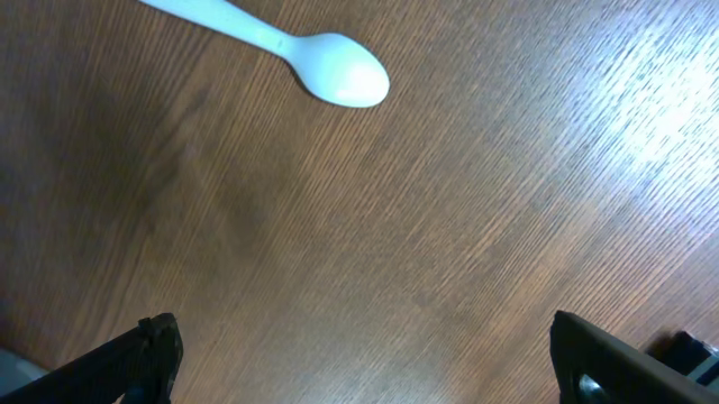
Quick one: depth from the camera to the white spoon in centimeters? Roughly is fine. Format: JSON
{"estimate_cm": 19}

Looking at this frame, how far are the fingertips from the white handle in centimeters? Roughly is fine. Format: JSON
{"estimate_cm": 18}

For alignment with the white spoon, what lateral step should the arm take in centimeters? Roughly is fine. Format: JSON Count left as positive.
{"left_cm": 1}

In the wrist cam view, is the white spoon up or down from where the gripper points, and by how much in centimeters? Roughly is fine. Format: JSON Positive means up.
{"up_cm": 5}

